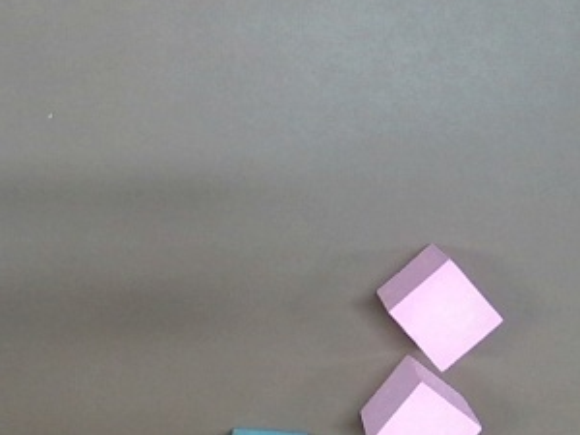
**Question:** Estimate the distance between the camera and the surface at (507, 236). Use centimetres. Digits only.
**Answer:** 59.8

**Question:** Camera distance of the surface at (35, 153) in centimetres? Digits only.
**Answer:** 57.8

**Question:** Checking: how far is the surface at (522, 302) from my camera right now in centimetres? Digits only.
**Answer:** 60.6

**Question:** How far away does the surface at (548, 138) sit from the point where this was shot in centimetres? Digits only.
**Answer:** 58.7

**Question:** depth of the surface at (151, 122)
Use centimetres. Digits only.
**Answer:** 57.7

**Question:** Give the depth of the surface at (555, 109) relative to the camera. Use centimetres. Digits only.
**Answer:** 58.4

